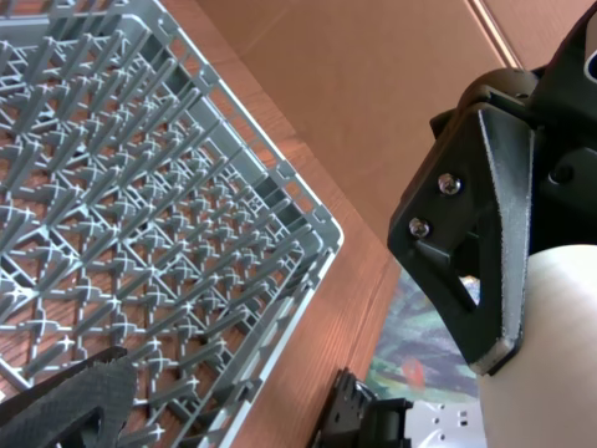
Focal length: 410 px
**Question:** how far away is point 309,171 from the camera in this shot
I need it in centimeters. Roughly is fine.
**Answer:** 91

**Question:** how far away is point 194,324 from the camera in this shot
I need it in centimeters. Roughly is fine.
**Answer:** 51

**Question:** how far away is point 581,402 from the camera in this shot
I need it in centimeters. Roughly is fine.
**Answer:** 7

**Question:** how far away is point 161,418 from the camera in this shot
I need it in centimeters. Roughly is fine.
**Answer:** 44

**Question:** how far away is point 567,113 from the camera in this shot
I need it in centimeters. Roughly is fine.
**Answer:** 13

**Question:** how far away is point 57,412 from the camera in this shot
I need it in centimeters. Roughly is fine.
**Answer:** 7

